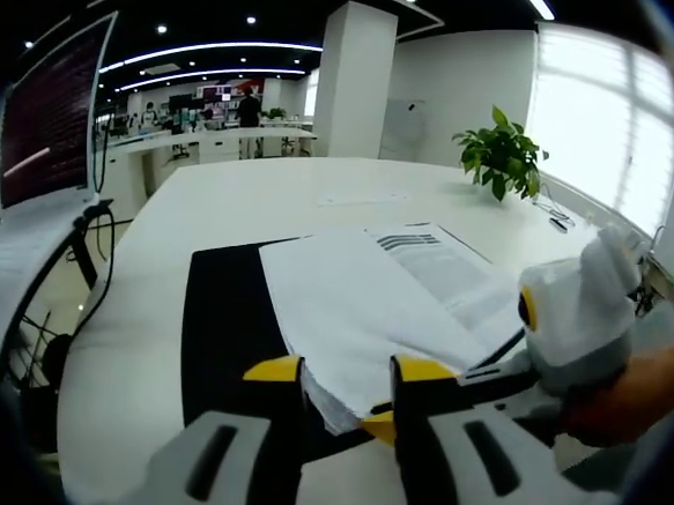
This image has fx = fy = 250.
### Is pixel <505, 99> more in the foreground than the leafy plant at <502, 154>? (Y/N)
N

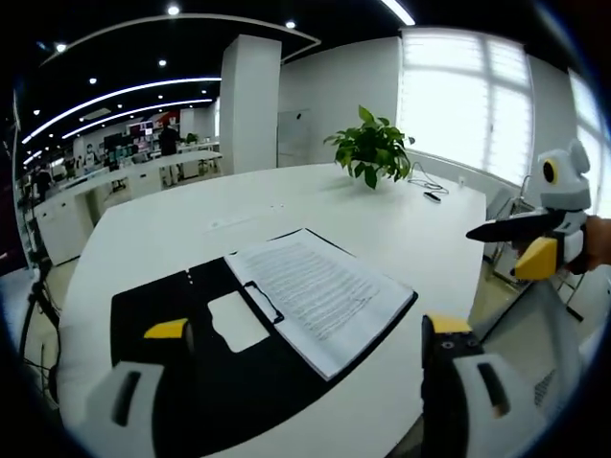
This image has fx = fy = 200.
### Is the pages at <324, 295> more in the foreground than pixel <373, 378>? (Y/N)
N

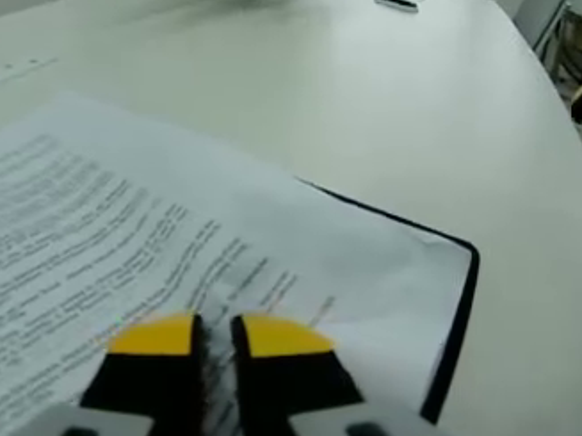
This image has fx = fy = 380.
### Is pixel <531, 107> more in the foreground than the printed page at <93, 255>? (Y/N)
N

